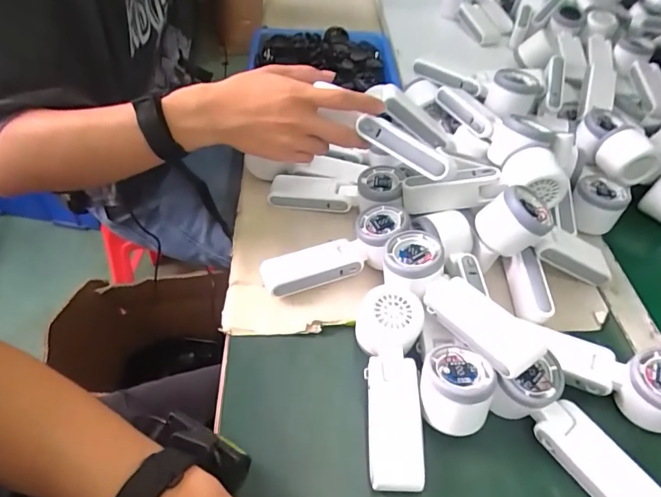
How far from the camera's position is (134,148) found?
442 mm

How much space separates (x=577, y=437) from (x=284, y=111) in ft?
1.247

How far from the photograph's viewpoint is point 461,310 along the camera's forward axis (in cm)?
39.5

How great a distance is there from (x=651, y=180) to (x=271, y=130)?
0.497 metres

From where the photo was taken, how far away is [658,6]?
824 mm

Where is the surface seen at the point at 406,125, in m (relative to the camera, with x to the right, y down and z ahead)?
(0.090, -0.146, 0.531)

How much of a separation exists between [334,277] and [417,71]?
34.3 cm

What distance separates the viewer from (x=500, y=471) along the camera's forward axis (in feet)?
1.205

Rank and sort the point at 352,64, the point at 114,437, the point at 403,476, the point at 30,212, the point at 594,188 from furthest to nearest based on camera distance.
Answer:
the point at 30,212 → the point at 352,64 → the point at 594,188 → the point at 403,476 → the point at 114,437

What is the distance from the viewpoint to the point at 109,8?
2.024ft

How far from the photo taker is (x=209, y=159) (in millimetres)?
746

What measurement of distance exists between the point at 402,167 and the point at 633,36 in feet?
1.905

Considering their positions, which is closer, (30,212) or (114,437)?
(114,437)

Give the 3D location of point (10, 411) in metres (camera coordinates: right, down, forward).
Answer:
(-0.214, 0.109, 0.299)

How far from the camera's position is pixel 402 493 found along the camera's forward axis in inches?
13.78

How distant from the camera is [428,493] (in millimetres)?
352

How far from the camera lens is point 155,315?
1.013m

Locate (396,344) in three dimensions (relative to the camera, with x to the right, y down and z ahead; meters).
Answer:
(0.058, 0.085, 0.394)

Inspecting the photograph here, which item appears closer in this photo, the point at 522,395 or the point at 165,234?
the point at 522,395

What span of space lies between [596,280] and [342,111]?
33.7 centimetres

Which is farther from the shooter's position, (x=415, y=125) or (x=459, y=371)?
(x=415, y=125)

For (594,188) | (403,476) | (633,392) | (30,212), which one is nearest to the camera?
(403,476)

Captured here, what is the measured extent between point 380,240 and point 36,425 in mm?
321
